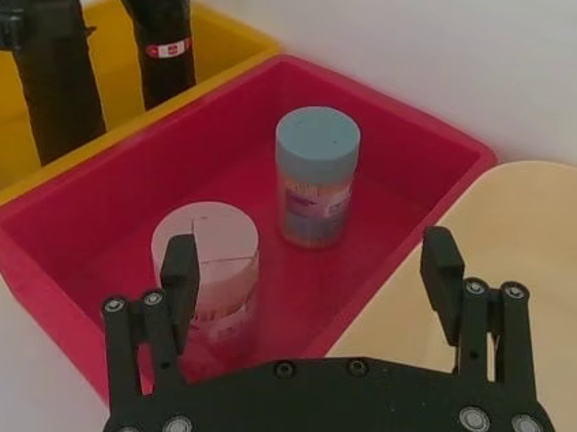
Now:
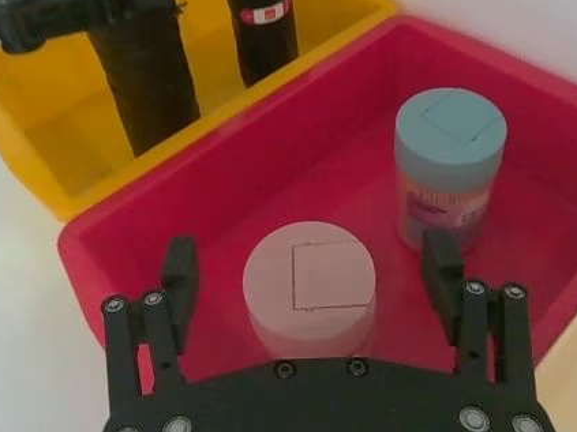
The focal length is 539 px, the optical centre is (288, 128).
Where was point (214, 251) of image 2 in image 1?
[119, 251]
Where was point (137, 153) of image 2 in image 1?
[46, 161]
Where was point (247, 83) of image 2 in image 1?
[149, 107]
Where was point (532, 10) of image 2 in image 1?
[381, 51]
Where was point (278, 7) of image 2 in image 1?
[180, 44]
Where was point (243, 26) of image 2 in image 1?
[148, 59]
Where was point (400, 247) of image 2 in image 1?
[281, 241]
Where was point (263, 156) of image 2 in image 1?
[165, 165]
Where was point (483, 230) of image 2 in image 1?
[348, 226]
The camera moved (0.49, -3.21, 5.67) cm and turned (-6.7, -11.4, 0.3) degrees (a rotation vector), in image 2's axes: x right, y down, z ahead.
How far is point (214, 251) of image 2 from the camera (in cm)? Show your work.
In image 1: (119, 251)
Lens distortion: small
Corrected for the turn = (119, 251) rotated by (6.7, 11.4, -0.3) degrees = (234, 183)
Parallax in y = 183 - 251 = -68 px
Pixels from centre = 183 - 128 = 55 px
Depth = (focal length · move down - pixels from centre · move ahead) / parallax = (539 · (-3.21) - 55 · 5.67) / (-68) = (-1730.19 - 311.85) / (-68) = -2042.04 / (-68) = 30.0 cm
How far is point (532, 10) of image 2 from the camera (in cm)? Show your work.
In image 1: (381, 51)
Lens distortion: small
Corrected for the turn = (381, 51) rotated by (6.7, 11.4, -0.3) degrees = (500, -22)
Parallax in x = 500 - 532 = -32 px
Pixels from centre = 500 - 288 = 212 px
Depth = (focal length · move right - pixels from centre · move ahead) / parallax = (539 · 0.49 - 212 · 5.67) / (-32) = (264.11 - 1202.04) / (-32) = -937.93 / (-32) = 29.3 cm
